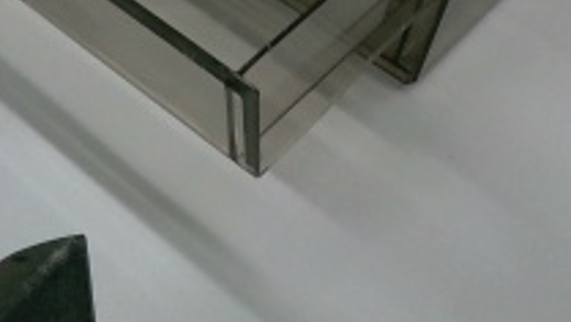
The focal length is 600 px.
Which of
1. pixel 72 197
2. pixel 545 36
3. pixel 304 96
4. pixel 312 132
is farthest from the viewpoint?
pixel 545 36

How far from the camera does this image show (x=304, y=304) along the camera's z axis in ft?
0.482

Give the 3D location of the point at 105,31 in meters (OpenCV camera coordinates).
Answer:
(-0.039, -0.028, 0.133)

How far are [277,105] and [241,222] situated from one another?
0.045 meters

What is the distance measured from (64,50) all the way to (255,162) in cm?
9.2

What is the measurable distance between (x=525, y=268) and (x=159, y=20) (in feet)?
0.374

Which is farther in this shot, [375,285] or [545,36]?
[545,36]

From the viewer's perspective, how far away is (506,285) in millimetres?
156

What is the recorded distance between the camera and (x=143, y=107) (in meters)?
0.178

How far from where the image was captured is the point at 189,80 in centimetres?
11.9

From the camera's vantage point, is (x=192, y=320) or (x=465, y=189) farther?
(x=465, y=189)

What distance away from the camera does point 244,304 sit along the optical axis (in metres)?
0.145

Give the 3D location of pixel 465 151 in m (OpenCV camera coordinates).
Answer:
(0.055, -0.003, 0.180)

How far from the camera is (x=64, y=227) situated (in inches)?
6.01

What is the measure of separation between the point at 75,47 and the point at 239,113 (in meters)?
0.097

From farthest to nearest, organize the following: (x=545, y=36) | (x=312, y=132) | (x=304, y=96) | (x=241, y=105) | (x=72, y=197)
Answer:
(x=545, y=36)
(x=312, y=132)
(x=72, y=197)
(x=304, y=96)
(x=241, y=105)

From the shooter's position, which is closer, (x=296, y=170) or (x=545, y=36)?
(x=296, y=170)

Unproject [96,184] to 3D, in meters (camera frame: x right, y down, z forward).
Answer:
(-0.051, 0.007, 0.161)

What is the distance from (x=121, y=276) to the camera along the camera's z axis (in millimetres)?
147

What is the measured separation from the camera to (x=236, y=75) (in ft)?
0.351

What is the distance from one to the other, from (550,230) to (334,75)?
7.8 centimetres

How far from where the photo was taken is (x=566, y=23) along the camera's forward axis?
0.719 ft

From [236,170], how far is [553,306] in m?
0.093
